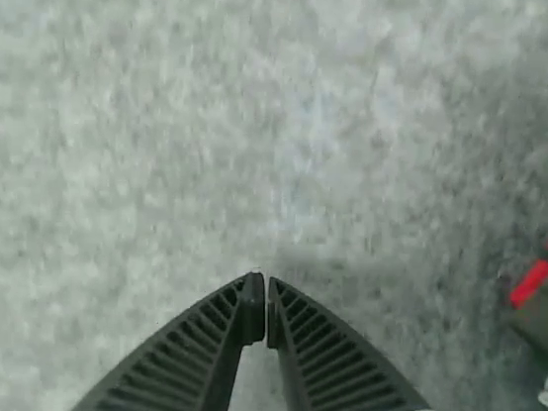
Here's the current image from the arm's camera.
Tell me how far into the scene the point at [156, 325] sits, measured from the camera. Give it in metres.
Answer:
0.137 meters.
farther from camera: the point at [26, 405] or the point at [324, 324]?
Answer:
The point at [26, 405].
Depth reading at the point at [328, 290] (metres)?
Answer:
0.138 meters.
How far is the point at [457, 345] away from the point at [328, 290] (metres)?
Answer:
0.042 meters.
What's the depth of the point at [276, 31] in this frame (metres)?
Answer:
0.153 meters.
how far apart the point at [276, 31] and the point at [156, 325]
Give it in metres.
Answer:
0.104 meters.
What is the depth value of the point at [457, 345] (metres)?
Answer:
0.134 meters.
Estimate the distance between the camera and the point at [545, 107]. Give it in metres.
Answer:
0.146 meters.
